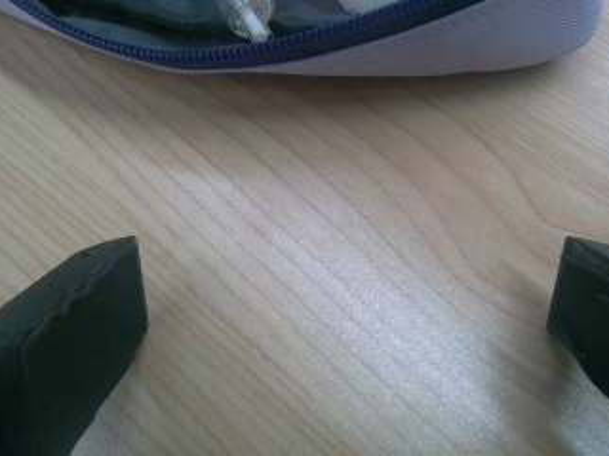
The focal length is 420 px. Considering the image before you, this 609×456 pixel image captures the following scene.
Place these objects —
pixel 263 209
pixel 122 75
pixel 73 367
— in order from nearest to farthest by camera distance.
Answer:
pixel 73 367
pixel 263 209
pixel 122 75

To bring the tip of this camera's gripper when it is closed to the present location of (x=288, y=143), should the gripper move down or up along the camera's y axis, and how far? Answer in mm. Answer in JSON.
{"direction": "up", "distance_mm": 31}

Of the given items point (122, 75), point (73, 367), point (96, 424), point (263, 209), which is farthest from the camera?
point (122, 75)

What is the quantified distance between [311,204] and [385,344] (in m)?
0.040

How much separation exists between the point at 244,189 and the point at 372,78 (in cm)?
5.5

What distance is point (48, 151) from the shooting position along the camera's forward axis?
0.394ft

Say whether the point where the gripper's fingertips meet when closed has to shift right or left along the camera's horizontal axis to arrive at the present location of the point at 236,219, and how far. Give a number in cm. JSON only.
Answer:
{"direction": "left", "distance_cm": 2.8}

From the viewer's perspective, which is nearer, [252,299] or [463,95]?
[252,299]

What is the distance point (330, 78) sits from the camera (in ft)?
0.429

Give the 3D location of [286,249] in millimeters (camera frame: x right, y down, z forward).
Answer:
(-5, 6, 105)

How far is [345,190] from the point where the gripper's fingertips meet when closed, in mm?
16

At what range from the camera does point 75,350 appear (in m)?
0.061

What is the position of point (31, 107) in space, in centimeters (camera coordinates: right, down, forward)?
(-8.4, -3.7, 12.8)

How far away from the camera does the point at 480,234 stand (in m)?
0.106

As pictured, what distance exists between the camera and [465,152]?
11.7 centimetres

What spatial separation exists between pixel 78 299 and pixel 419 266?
74mm

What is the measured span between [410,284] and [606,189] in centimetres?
6.3

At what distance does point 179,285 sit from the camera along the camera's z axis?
3.98 inches

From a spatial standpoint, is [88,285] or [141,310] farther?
[141,310]

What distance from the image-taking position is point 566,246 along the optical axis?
0.077 metres

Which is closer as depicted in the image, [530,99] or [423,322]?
[423,322]

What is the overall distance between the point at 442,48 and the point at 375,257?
0.187 ft

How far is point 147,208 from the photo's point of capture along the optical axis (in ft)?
0.364

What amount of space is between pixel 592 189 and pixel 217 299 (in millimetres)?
104

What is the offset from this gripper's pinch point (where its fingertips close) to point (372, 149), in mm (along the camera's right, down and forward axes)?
(9, -29, 6)

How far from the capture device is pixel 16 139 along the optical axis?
12.2 cm

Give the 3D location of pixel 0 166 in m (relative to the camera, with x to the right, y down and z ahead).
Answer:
(-0.086, -0.018, 0.118)
